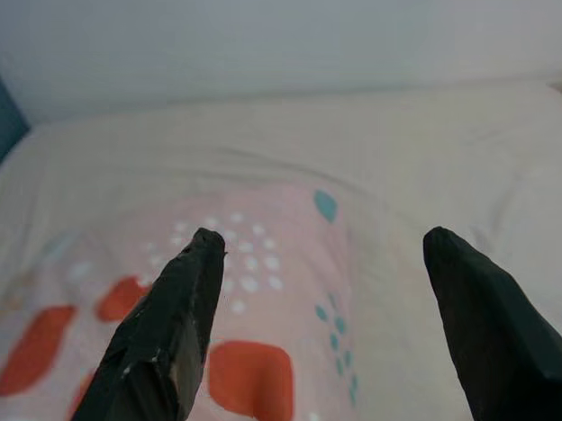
Measured point to point, point (354, 250) and the pillow at pixel (263, 290) are 238 mm apart.
The depth of point (13, 245) is 545 mm.
Between the pillow at pixel (263, 290) and point (529, 339), the one that comes first in depth is point (529, 339).
Along the camera's viewing axis, point (296, 219) is 371 mm out.
Along the camera's viewing axis, point (190, 352) is 73 mm out.
The photo places point (354, 250) at a depth of 493 mm.
The estimated depth of point (22, 355) from the camera is 251 mm.
The camera sees point (275, 238) at a depth of 334 mm.
